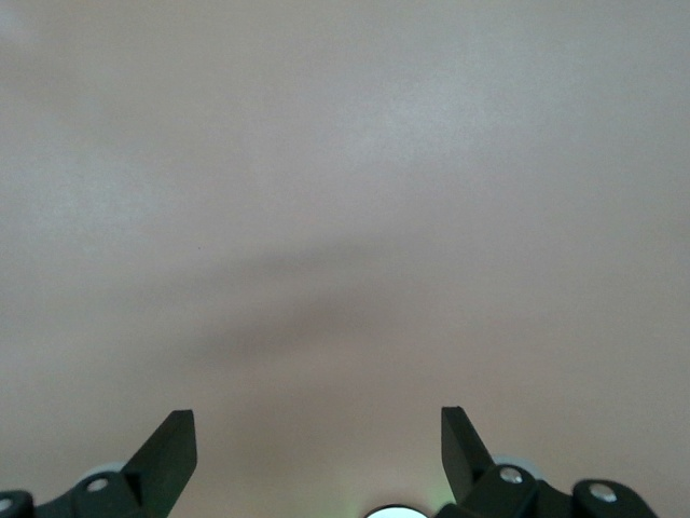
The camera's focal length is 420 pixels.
The point at (422,60) appears at a camera distance of 56 cm.
Looking at the point at (236,21) and the point at (212,451), what sits nearer the lens is the point at (236,21).
Taking depth into account, the point at (567,307) and the point at (190,405) are 61 cm apart.
Measured point to point, the point at (212,451) and the point at (667,26) are 91 cm apart.
